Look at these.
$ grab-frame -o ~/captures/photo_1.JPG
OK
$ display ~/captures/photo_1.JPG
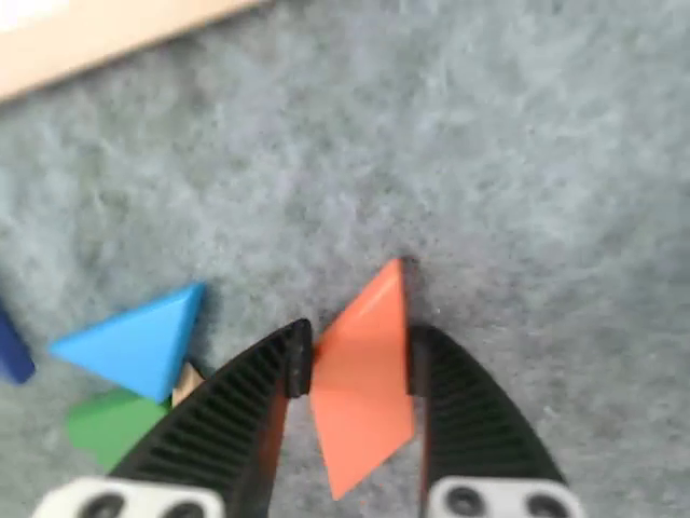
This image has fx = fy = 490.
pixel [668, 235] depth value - 10.3 cm
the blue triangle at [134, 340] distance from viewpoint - 12.4 cm
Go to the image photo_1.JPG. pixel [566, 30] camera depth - 8.7 cm
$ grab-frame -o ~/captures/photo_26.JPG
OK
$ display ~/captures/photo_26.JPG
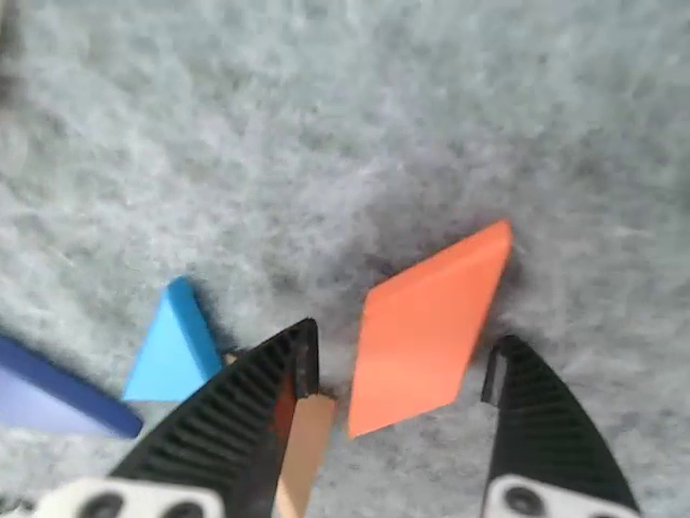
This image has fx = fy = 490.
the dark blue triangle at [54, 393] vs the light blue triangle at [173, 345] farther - the dark blue triangle
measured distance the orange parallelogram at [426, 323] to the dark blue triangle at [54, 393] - 12.6 cm
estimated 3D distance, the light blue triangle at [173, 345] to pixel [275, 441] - 5.0 cm
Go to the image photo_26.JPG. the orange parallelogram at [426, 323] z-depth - 11.8 cm
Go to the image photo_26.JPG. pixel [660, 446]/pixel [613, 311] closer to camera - pixel [613, 311]
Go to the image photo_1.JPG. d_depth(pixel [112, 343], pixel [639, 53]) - 3.8 cm
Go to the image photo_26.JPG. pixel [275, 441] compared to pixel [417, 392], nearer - pixel [275, 441]
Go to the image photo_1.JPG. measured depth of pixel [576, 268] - 11.0 cm
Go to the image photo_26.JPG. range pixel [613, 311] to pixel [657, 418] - 4.3 cm
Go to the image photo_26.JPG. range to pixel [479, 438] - 15.4 cm
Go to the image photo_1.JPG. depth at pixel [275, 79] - 9.7 cm
